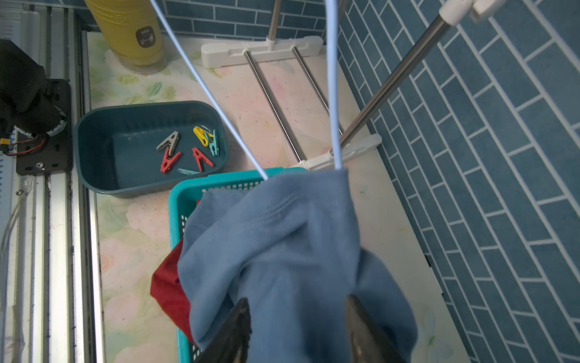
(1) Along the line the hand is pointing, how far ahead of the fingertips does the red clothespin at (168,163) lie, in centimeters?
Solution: 34.4 cm
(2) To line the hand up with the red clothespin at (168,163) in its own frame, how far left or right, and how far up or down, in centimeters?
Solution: left by 26.9 cm, down by 6.1 cm
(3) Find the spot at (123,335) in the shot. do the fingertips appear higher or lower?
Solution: higher
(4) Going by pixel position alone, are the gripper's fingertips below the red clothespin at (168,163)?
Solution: yes
